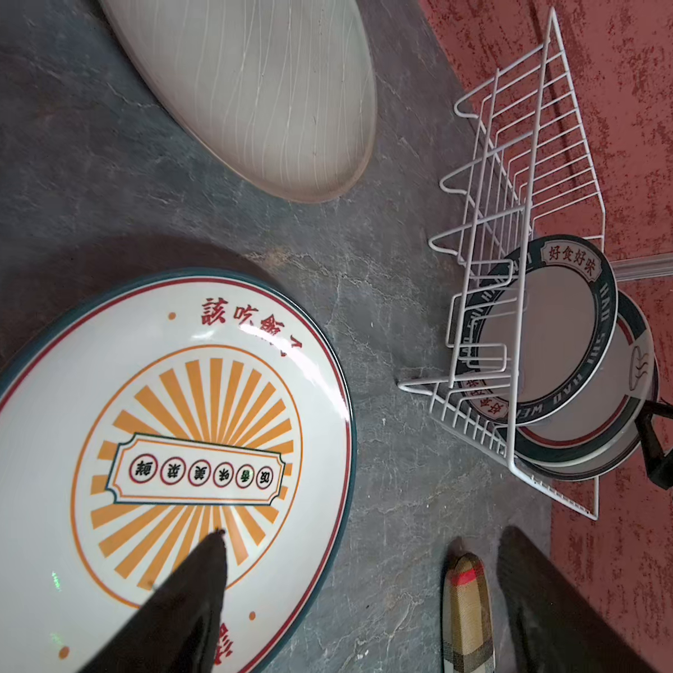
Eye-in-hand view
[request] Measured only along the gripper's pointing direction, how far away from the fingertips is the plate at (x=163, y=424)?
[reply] ~8.3 centimetres
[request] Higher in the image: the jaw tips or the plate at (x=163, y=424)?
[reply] the plate at (x=163, y=424)
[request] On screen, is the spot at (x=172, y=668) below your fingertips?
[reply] yes
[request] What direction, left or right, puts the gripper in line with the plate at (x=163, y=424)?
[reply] left
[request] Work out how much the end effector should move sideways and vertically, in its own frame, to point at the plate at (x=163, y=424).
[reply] left: 9.7 centimetres; down: 3.2 centimetres
